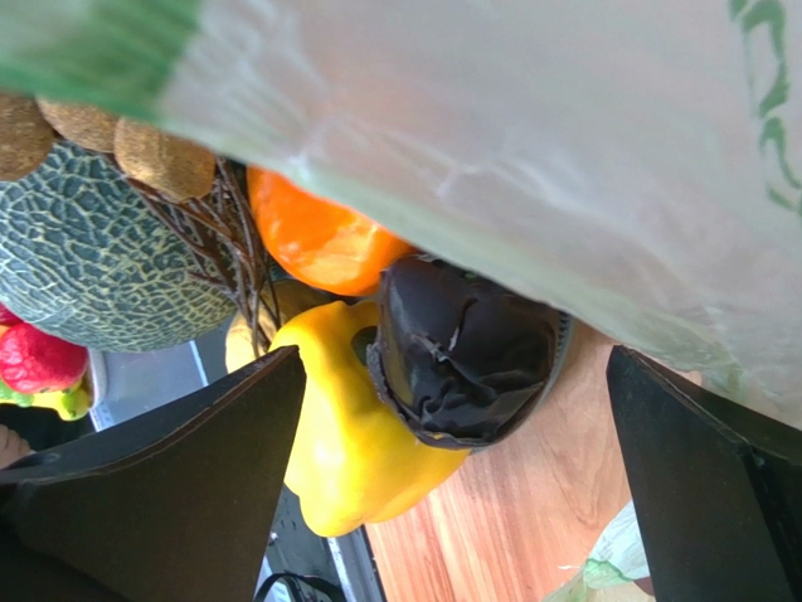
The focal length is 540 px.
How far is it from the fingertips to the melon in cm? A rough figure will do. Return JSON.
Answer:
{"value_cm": 14}
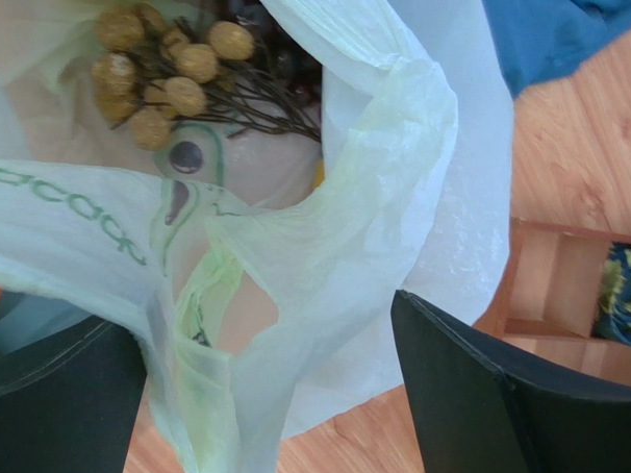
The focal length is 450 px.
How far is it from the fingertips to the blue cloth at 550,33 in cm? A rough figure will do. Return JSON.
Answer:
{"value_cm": 31}
